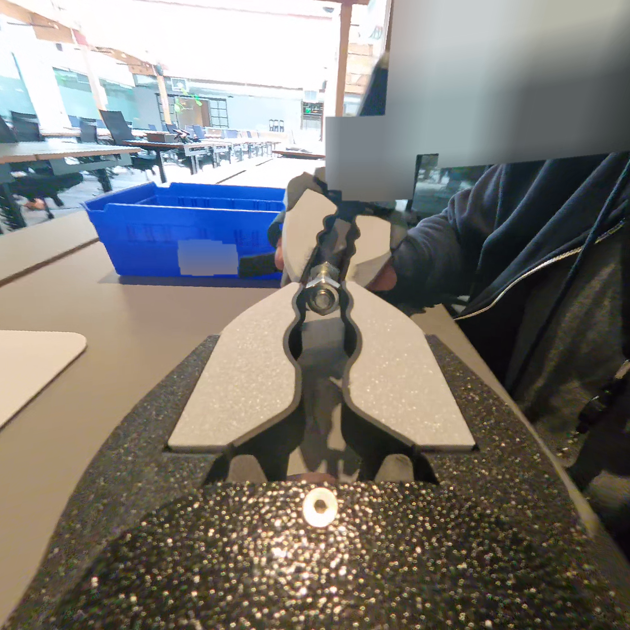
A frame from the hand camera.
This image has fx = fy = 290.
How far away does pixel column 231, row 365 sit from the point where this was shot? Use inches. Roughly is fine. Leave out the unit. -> 3
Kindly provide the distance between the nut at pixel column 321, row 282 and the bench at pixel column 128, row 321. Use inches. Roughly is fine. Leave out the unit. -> 11
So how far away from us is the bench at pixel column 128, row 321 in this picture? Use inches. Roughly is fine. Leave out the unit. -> 13
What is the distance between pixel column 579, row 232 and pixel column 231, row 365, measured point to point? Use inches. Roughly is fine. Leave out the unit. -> 12
